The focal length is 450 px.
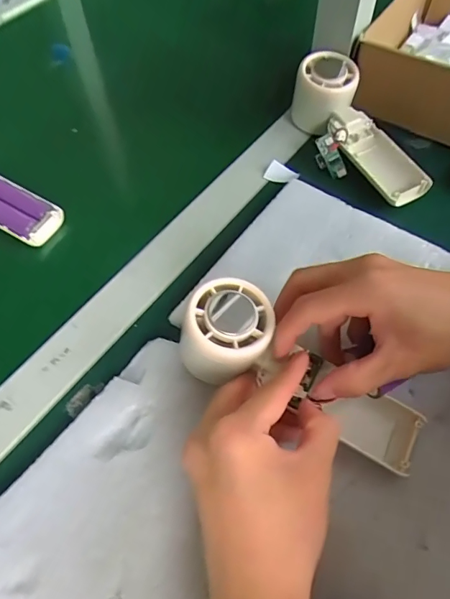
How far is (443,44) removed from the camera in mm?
491

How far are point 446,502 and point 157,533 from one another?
17.3cm

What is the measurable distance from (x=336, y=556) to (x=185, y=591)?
88mm

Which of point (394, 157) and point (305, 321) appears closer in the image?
point (305, 321)

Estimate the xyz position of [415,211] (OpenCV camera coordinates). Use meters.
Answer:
(0.173, -0.080, 0.408)

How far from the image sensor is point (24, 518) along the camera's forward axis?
26.4 centimetres

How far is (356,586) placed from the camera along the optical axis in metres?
0.25

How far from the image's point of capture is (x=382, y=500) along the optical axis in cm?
27.1

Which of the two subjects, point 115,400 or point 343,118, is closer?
point 115,400

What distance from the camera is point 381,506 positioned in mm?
269

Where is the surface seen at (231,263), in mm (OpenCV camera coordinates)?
(5, -28, 359)

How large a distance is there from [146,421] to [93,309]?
104mm

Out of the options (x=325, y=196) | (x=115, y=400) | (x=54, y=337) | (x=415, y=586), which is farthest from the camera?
(x=325, y=196)

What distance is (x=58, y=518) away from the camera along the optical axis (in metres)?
0.27

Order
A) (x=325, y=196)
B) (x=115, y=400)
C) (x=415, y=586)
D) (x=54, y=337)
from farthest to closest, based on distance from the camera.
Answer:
1. (x=325, y=196)
2. (x=54, y=337)
3. (x=115, y=400)
4. (x=415, y=586)

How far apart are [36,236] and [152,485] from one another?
23.1 cm

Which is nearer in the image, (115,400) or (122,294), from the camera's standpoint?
(115,400)

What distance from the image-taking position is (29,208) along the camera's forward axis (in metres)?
0.39

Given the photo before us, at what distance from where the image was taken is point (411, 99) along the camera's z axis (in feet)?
1.62

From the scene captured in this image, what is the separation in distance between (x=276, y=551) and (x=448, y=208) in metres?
0.33

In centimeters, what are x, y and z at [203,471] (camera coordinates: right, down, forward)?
(-1.1, 8.6, 22.4)

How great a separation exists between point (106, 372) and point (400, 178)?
303 millimetres

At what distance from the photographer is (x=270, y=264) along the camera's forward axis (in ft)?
1.18
